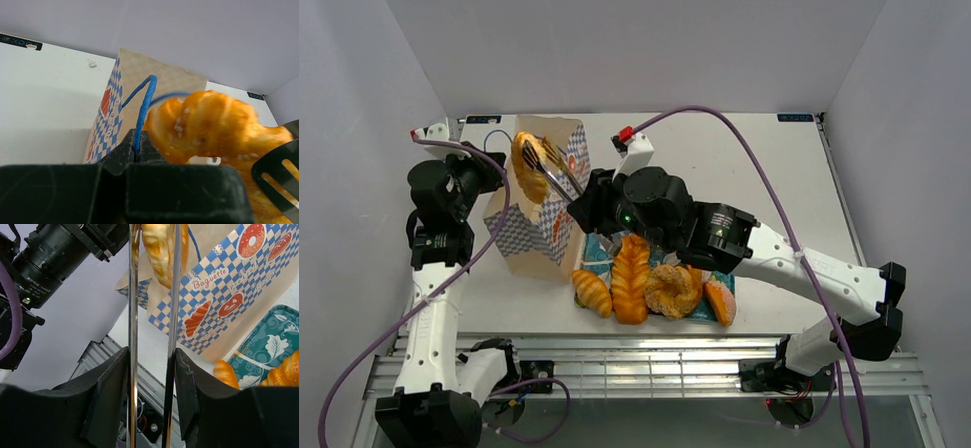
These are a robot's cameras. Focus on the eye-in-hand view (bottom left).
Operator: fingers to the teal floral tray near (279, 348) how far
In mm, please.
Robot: Close to 376 millimeters.
